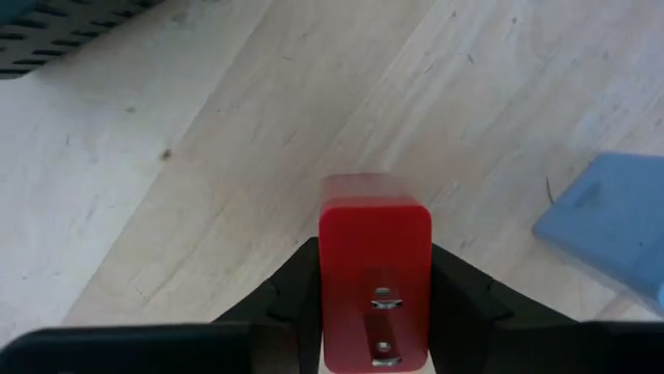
which one is more distant the red charger block at (374, 272) or the spot at (350, 88)
=> The spot at (350, 88).
How far back from the lens is the pale blue block at (612, 222) (meters)?
=> About 0.11 meters.
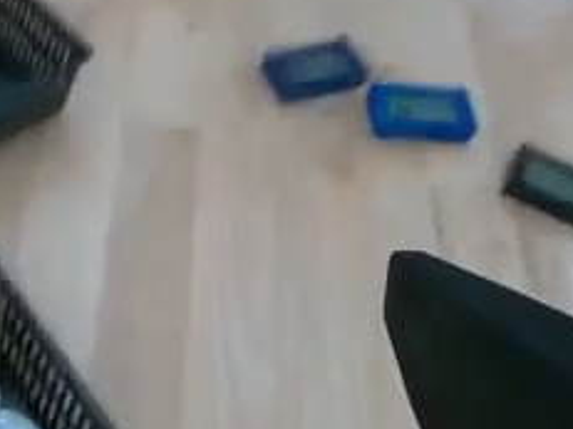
which one is more distant the spot at (442, 333) or the spot at (269, 256)
=> The spot at (269, 256).
How far back from the lens is the filled basket at (70, 415) (meters)?
=> About 0.34 meters.
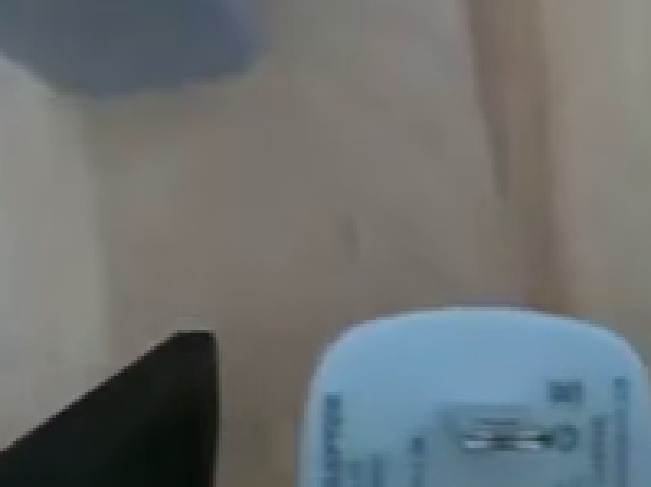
How far back from the lens is the spot at (570, 289) (meters)?
=> About 0.12 meters.
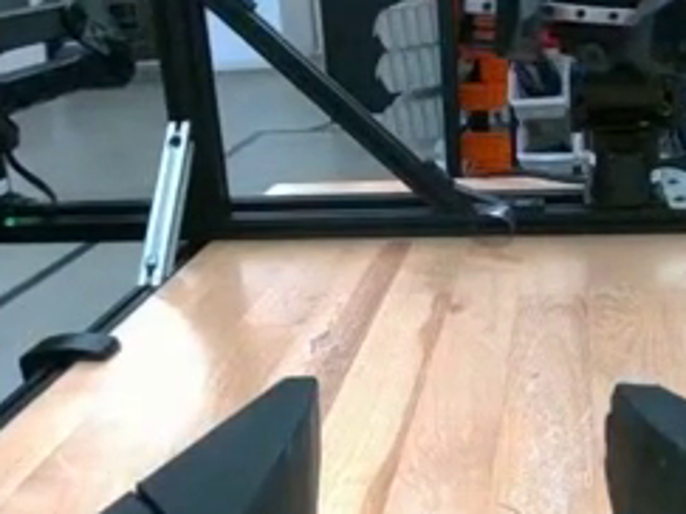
How far back from the lens is the spot at (526, 504) (meters)?
=> About 0.42 meters.
